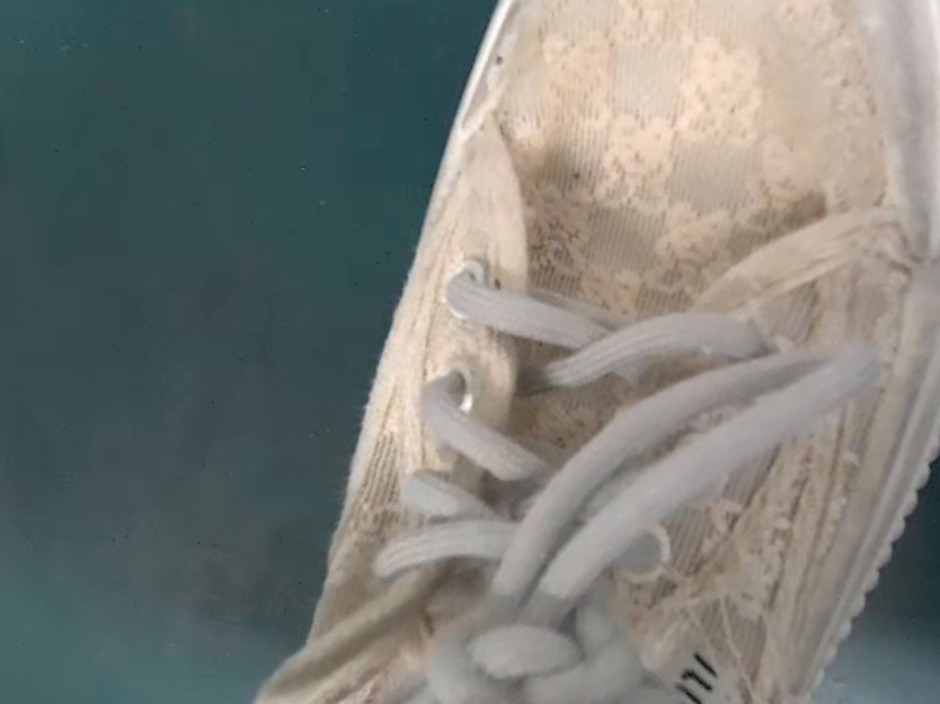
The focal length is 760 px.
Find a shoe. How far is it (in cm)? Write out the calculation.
Location: (727, 314)
Opposite edges: (381, 360), (870, 586)
Apparent size = sqrt((870 - 381)**2 + (586 - 360)**2) = 539 px
Real size ~ 8.7 cm
Distance = focal length * real size / apparent size = 760 * 8.7 / 539 = 12.3 cm
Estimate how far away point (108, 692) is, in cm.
22.9
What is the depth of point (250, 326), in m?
0.214
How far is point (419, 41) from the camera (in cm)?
19.6
